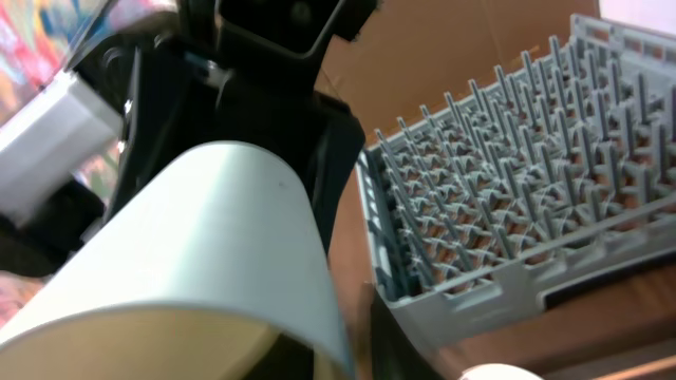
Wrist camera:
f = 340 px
point (512, 201) to point (656, 298) straight line (mm):
202
depth at point (542, 310) (mm):
398
point (656, 325) camera distance (mm):
337
range to point (209, 185) (mm):
98
